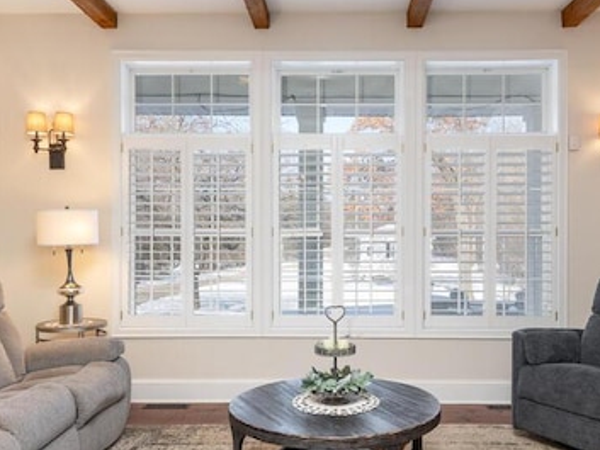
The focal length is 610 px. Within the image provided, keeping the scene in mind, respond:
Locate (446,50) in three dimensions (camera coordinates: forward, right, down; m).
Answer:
(4.74, 1.12, -1.32)

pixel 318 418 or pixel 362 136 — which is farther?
pixel 362 136

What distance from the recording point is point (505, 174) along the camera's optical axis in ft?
15.3

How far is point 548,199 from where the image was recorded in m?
4.63

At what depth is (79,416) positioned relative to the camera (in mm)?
3212

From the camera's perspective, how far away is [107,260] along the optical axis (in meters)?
4.79

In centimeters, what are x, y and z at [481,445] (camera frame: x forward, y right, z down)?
(360, 112, 135)

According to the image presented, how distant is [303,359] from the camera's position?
4685mm

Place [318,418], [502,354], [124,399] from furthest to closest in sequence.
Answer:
1. [502,354]
2. [124,399]
3. [318,418]

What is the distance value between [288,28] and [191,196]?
1.48 m

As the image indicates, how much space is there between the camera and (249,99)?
4.86 metres

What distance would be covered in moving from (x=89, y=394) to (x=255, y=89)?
8.49 ft

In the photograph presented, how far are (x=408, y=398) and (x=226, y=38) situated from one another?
10.3ft

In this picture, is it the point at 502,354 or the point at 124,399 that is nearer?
the point at 124,399

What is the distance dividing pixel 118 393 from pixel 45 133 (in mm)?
2214

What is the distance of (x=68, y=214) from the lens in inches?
170

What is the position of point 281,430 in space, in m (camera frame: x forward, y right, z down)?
(2.53, -0.08, 0.87)

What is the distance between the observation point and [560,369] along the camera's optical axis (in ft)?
11.8

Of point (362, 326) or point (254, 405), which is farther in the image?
point (362, 326)

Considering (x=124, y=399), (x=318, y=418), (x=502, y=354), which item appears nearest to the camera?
(x=318, y=418)

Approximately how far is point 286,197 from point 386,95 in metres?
1.12

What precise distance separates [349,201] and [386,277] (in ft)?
2.15

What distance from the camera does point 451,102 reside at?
15.8 feet
